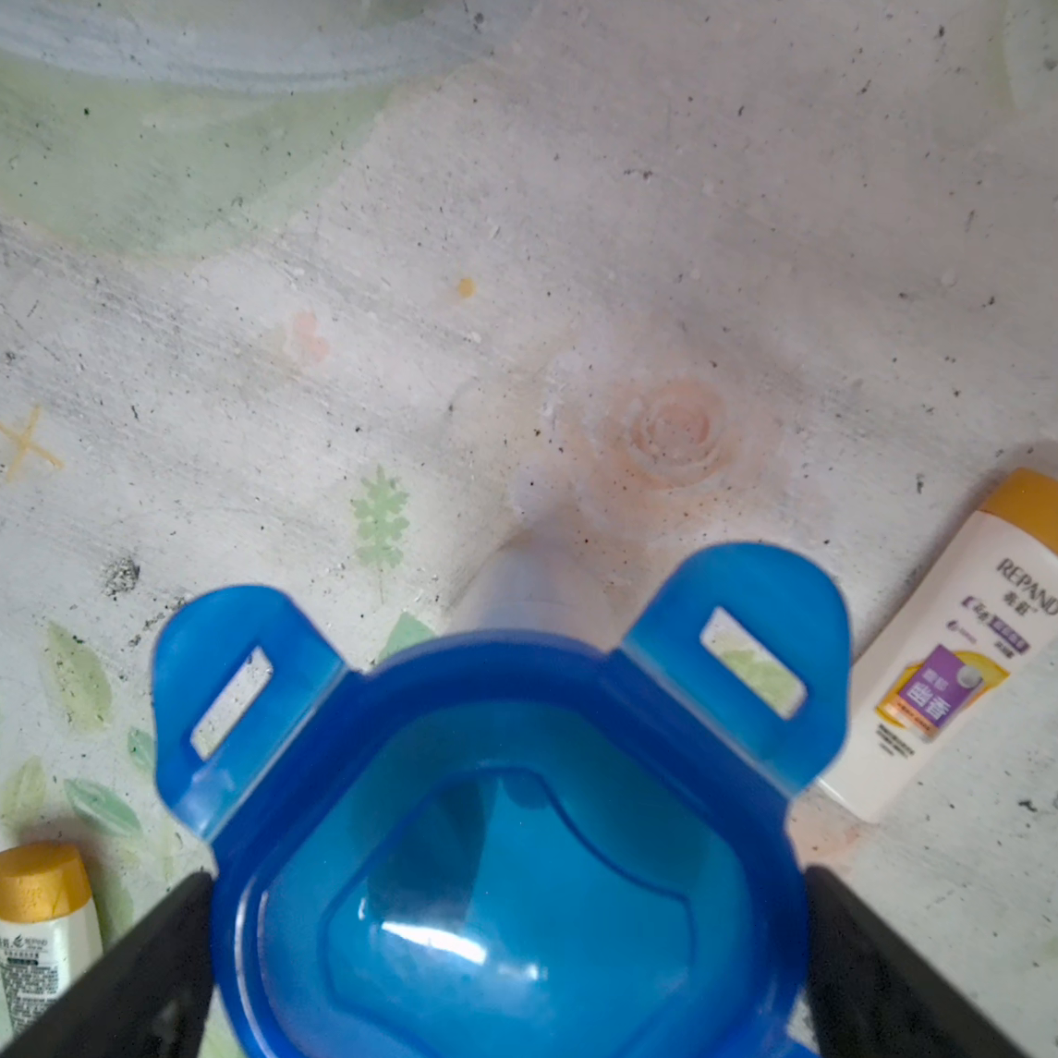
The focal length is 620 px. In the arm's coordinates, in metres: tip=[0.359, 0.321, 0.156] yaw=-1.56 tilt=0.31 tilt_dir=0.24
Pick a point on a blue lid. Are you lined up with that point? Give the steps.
Blue lid: at (498, 825)
Going straight down, the gripper lands at: (507, 895)
Error right in the image: about -0.001 m
Error up in the image: about 0.016 m
Image right, in the arm's axes = (cos(yaw), sin(yaw)) = (cos(-1.56), sin(-1.56)) = (0.011, -1.000)
Image up, in the arm's axes = (-sin(yaw), cos(yaw)) = (1.000, 0.011)
Move = error right * image right + error up * image up = -0.001 * (0.011, -1.000) + 0.016 * (1.000, 0.011) = (0.016, 0.001) m
Goal = tip + move = (0.359, 0.321) + (0.016, 0.001) = (0.375, 0.322) m
Distance to move = sqrt(0.016^2 + 0.001^2) = 0.016 m
Lined up (within 0.02 m)? 0.016 < 0.02, so yes
